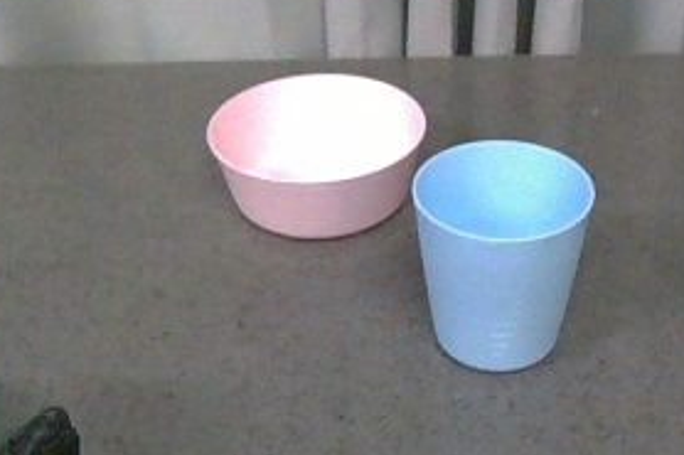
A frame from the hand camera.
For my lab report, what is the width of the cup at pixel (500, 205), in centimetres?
about 6.6 cm
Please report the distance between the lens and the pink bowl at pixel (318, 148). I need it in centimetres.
about 59.7 cm
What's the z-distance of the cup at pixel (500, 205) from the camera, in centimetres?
about 45.5 cm
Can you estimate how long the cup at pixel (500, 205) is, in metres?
about 0.102 m
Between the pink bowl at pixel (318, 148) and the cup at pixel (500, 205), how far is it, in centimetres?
about 17.5 cm
